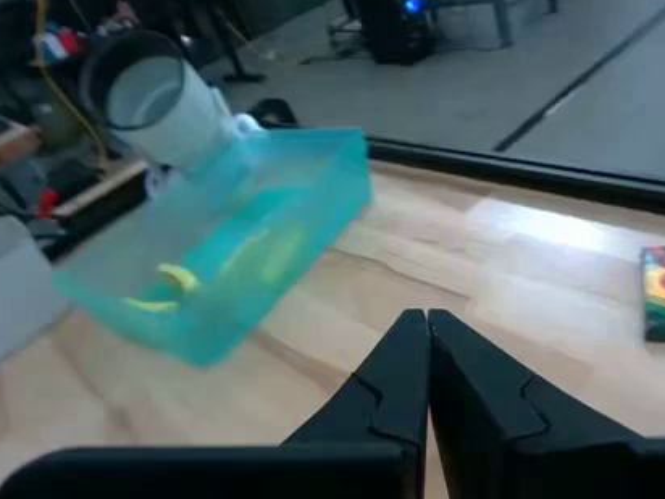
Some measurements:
[request] Checking: how far is the spot at (168, 15) from my camera right now, in metres?
[reply] 4.108
[request] The spot at (462, 496) or the spot at (533, 129), which one's closer?
[reply] spot at (462, 496)
[request] Looking at this photo, is the spot at (641, 220) or the spot at (312, 18) farther from where the picture was taken?
[reply] spot at (312, 18)
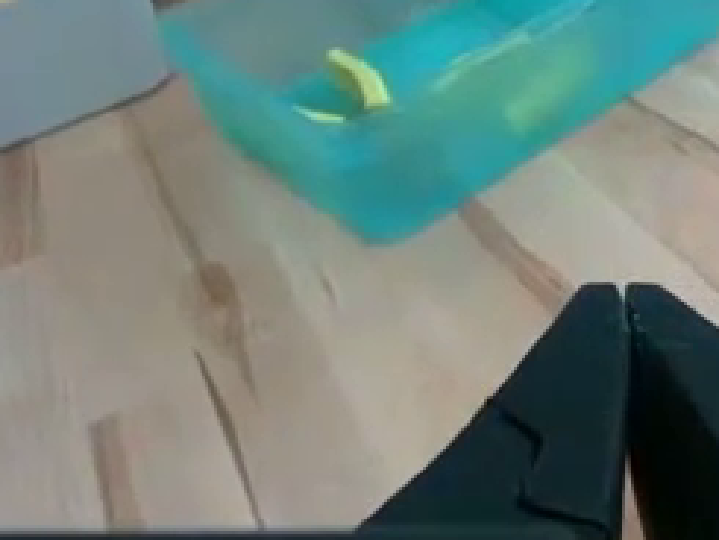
[request] Checking: how far is the spot at (66, 453) from my camera right now, in metres?
[reply] 0.372
[request] The spot at (95, 368) or the spot at (303, 509), which one's closer?
[reply] spot at (303, 509)
[request] Looking at this photo, is the spot at (573, 139) or the spot at (567, 500) farther from where the picture was taken?
[reply] spot at (573, 139)
